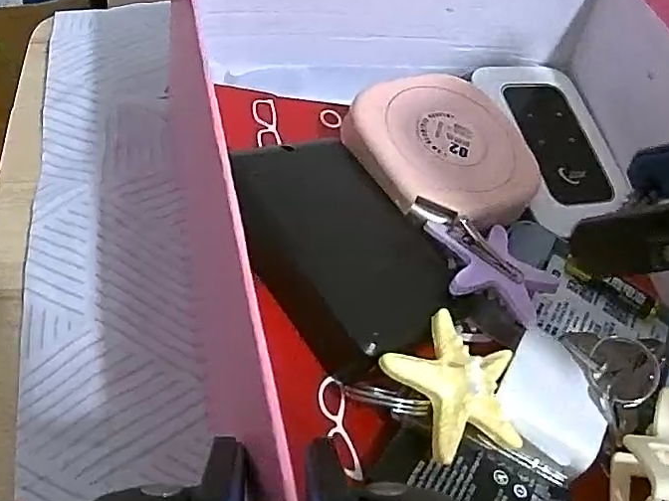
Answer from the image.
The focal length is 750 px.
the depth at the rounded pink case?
11.3 in.
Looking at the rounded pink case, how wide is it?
3.0 in.
